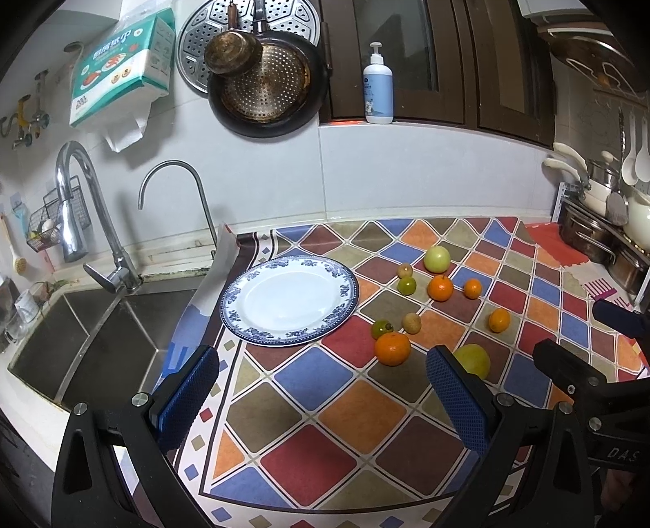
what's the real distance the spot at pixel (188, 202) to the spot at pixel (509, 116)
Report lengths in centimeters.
about 87.1 centimeters
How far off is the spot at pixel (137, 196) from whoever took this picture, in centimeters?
about 47.8 centimeters
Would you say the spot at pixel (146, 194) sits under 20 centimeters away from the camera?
no
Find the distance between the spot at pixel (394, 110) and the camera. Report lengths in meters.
about 0.488 meters
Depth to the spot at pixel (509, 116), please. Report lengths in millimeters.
about 467 millimeters
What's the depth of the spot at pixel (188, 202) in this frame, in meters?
about 0.505 meters
